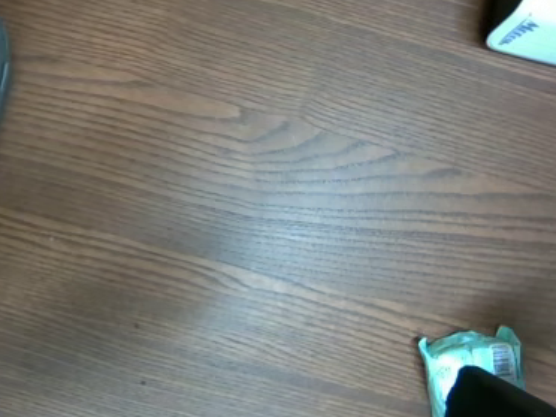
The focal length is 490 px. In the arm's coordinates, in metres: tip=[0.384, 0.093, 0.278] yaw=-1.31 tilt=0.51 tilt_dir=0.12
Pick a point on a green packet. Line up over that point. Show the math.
Green packet: at (465, 348)
Going straight down, the gripper lands at: (187, 275)
Error right in the image ~ 0.219 m
Error up in the image ~ -0.055 m
Image right, in the arm's axes = (cos(yaw), sin(yaw)) = (cos(-1.31), sin(-1.31)) = (0.258, -0.966)
Image up, in the arm's axes = (-sin(yaw), cos(yaw)) = (0.966, 0.258)
Move = error right * image right + error up * image up = 0.219 * (0.258, -0.966) + (-0.055) * (0.966, 0.258) = (0.003, -0.226) m
Goal = tip + move = (0.384, 0.093) + (0.003, -0.226) = (0.387, -0.133) m
Distance to move = sqrt(0.003**2 + (-0.226)**2) = 0.226 m
Lined up before the move (within 0.02 m)? 0.226 >= 0.02, so no
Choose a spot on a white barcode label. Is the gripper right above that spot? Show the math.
White barcode label: at (502, 354)
Going straight down, the gripper lands at: (187, 275)
Error right in the image ~ 0.248 m
Error up in the image ~ -0.059 m
Image right, in the arm's axes = (cos(yaw), sin(yaw)) = (cos(-1.31), sin(-1.31)) = (0.258, -0.966)
Image up, in the arm's axes = (-sin(yaw), cos(yaw)) = (0.966, 0.258)
Move = error right * image right + error up * image up = 0.248 * (0.258, -0.966) + (-0.059) * (0.966, 0.258) = (0.007, -0.255) m
Goal = tip + move = (0.384, 0.093) + (0.007, -0.255) = (0.391, -0.162) m
Distance to move = sqrt(0.007**2 + (-0.255)**2) = 0.255 m
Lined up (within 0.02 m)? 0.255 >= 0.02, so no
